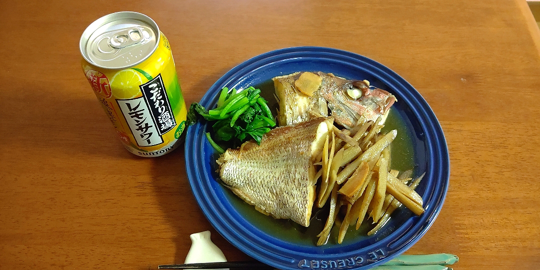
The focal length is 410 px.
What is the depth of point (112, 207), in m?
0.324
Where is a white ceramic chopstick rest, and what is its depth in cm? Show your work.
Pixel: (203, 249)
Edge pixels: (191, 244), (226, 260)
Span in pixels = sqrt((226 - 191)^2 + (260 - 244)^2) = 38 px
Physical span: about 2.8 cm
Depth = focal length * physical span / span in pixels = 410 * 2.8 / 38 = 30.2 cm
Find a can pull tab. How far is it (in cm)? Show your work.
Pixel: (127, 38)
Edge pixels: (109, 42), (147, 34)
Span in pixels = sqrt((147 - 109)^2 + (42 - 34)^2) = 39 px
Physical span: about 2.6 cm
Depth = focal length * physical span / span in pixels = 410 * 2.6 / 39 = 27.3 cm
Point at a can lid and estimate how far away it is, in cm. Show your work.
Pixel: (120, 40)
Edge pixels: (80, 48), (159, 31)
Span in pixels = sqrt((159 - 80)^2 + (48 - 31)^2) = 81 px
Physical span: about 5.5 cm
Depth = focal length * physical span / span in pixels = 410 * 5.5 / 81 = 27.8 cm
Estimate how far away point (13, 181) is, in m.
0.334
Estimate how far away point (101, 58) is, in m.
0.268
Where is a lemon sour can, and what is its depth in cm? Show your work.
Pixel: (135, 81)
Edge pixels: (108, 14), (163, 154)
Span in pixels = sqrt((163 - 108)^2 + (154 - 14)^2) = 150 px
Physical span: about 10.3 cm
Depth = focal length * physical span / span in pixels = 410 * 10.3 / 150 = 28.2 cm
